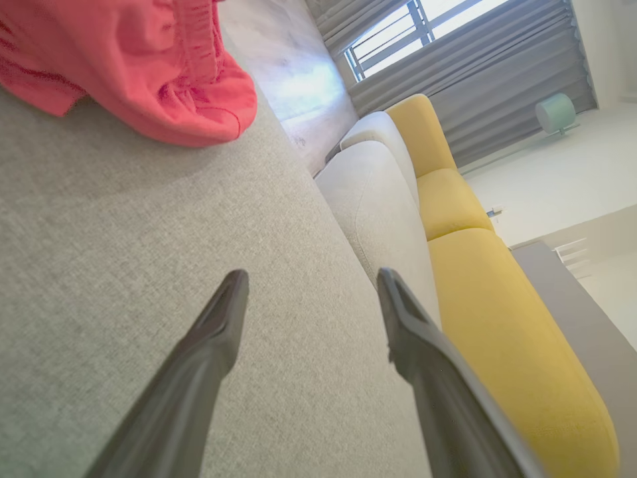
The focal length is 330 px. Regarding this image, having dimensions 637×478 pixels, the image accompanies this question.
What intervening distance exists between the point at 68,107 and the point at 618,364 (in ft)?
4.847

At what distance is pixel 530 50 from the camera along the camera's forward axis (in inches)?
119.57

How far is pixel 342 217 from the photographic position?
0.683 metres

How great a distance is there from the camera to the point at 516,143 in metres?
3.340

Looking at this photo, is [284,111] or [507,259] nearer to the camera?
[507,259]

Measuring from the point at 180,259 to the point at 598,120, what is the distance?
382.7 centimetres

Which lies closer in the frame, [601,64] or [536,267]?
[536,267]

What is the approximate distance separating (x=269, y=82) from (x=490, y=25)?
2.665 meters

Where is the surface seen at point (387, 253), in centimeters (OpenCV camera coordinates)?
(14.7, 3.2, 69.9)

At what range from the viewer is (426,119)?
263.8cm

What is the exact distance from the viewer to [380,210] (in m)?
0.820

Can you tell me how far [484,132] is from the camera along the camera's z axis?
133.73 inches

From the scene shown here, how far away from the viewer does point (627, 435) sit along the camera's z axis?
0.836 meters

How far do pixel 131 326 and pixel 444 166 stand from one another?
286.9 cm

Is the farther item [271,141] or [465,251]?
[465,251]

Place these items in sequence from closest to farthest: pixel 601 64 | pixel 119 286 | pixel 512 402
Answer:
pixel 119 286 < pixel 512 402 < pixel 601 64

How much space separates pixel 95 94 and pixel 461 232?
173.6cm

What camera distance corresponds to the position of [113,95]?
127mm

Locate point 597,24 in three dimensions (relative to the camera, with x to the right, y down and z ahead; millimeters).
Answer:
(2430, -1869, 2807)

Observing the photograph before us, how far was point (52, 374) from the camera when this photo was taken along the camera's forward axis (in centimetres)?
10.5

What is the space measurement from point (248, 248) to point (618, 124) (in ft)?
11.537

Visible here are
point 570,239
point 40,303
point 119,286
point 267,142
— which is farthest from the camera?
point 570,239

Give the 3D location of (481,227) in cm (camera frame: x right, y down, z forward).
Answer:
(83.6, -5.9, 168.4)
